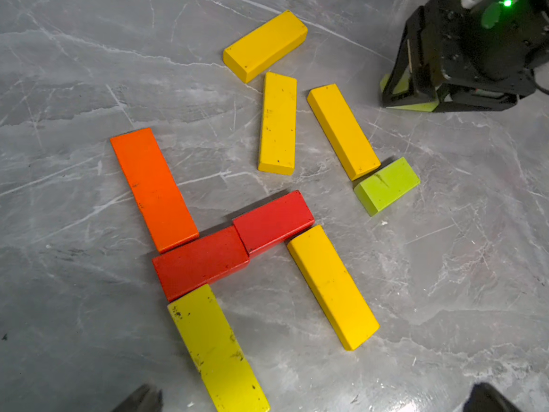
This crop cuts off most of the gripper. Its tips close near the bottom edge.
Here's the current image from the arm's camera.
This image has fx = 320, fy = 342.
gripper line to the orange bar @ (153, 190), vertical (wrist cam) = 0.2 cm up
gripper tip distance to the lime green block = 22.3 cm
remaining stroke from the gripper tips to the amber bar @ (332, 285) = 13.6 cm
the yellow bar @ (219, 361) distance (gripper tips) = 13.5 cm
gripper advance needed to reach the orange bar @ (153, 190) = 15.1 cm
